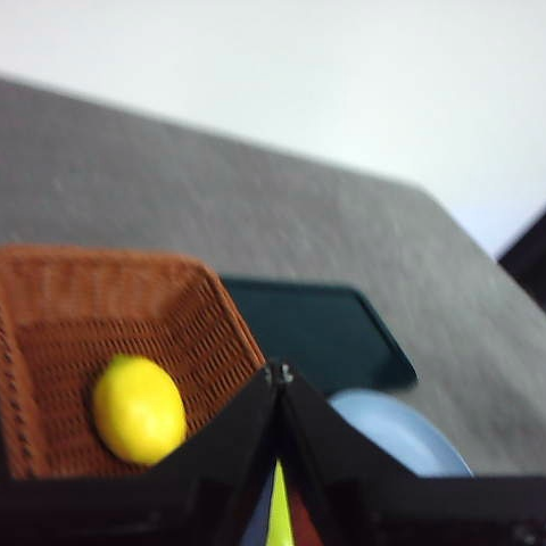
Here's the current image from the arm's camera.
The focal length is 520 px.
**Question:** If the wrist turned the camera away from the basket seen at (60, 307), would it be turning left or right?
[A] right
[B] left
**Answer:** [A] right

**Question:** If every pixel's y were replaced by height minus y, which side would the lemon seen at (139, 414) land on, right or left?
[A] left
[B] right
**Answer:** [A] left

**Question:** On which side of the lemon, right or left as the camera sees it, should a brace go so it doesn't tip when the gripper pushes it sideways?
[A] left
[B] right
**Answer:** [A] left

